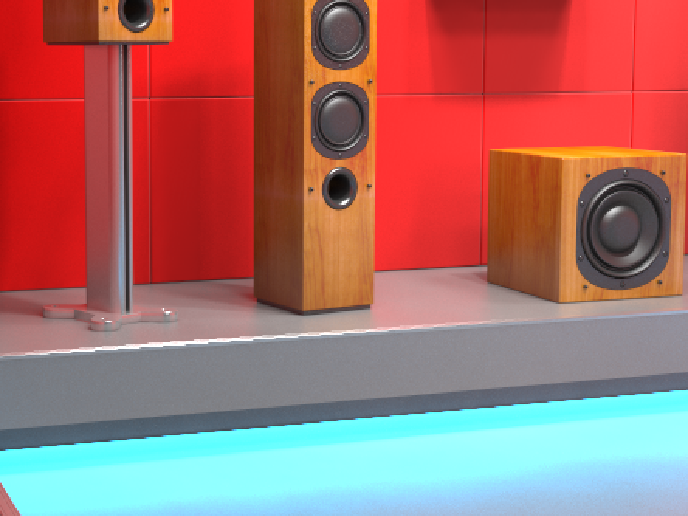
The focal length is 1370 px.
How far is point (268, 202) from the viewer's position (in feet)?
11.0

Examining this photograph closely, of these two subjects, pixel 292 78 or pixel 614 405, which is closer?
pixel 292 78

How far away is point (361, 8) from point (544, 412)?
107cm

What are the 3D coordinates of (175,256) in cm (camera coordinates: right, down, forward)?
(-45, 0, 370)

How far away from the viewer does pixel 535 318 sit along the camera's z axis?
10.7ft

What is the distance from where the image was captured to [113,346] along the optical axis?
2860 mm

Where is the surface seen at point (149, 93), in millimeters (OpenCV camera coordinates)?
(-515, -437, 3611)

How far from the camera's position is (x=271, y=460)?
295 centimetres

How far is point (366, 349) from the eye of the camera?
10.1 feet

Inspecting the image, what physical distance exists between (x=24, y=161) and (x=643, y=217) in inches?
62.2

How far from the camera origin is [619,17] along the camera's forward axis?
4.17 meters

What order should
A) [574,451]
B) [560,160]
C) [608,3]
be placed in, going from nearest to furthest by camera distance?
[574,451], [560,160], [608,3]

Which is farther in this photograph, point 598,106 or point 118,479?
point 598,106

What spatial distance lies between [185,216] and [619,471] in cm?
135

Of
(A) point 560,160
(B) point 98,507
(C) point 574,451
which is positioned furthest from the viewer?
(A) point 560,160

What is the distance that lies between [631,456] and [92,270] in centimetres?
126

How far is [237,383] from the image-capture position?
2.96 m

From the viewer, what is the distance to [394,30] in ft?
12.7

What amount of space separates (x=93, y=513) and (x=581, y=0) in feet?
7.50

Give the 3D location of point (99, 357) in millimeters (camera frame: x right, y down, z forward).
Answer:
(-506, 207, 2831)

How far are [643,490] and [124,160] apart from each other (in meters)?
1.30

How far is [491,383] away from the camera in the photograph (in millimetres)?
3224
